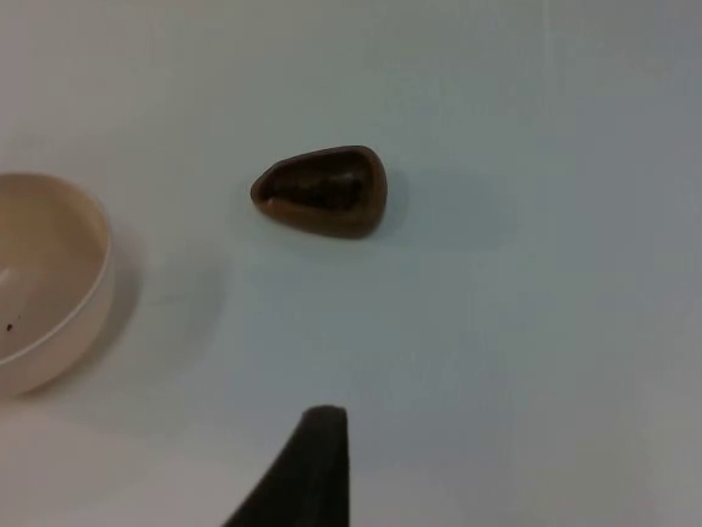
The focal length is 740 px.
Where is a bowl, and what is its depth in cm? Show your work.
Pixel: (50, 232)
Edge pixels: (51, 176), (51, 379)
Span in pixels = 379 − 176 = 203 px
True span ≈ 12.3 cm
Distance from the camera = focal length × true span ÷ span in pixels = 740 × 12.3 ÷ 203 = 44.8 cm
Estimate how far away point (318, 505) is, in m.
0.086
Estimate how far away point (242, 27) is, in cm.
67.6
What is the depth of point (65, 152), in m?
0.572
